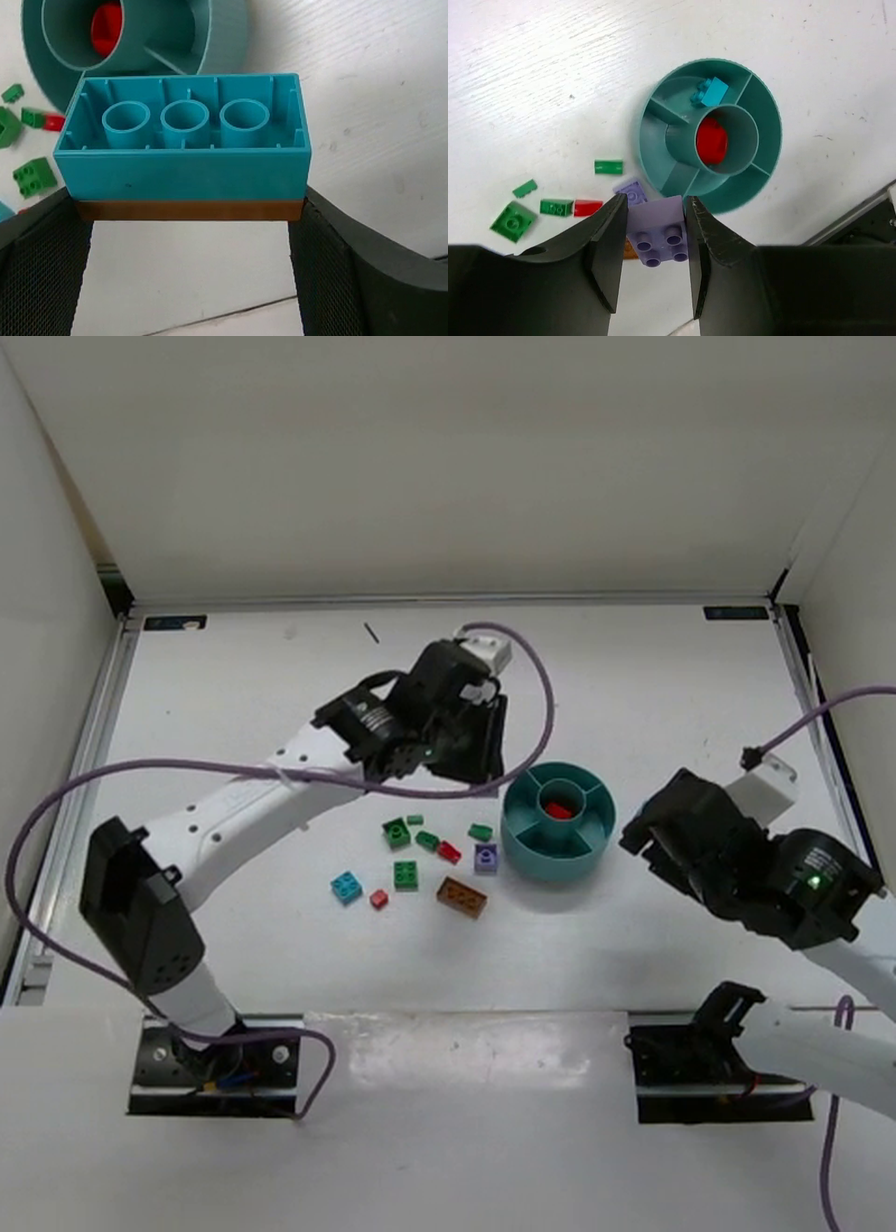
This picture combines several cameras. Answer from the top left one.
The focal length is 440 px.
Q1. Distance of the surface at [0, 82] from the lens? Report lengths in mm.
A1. 446

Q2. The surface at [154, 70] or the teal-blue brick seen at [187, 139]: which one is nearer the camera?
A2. teal-blue brick seen at [187, 139]

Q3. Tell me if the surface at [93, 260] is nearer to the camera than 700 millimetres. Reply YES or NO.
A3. YES

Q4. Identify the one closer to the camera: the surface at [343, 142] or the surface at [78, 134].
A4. surface at [78, 134]

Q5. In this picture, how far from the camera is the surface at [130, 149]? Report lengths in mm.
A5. 117

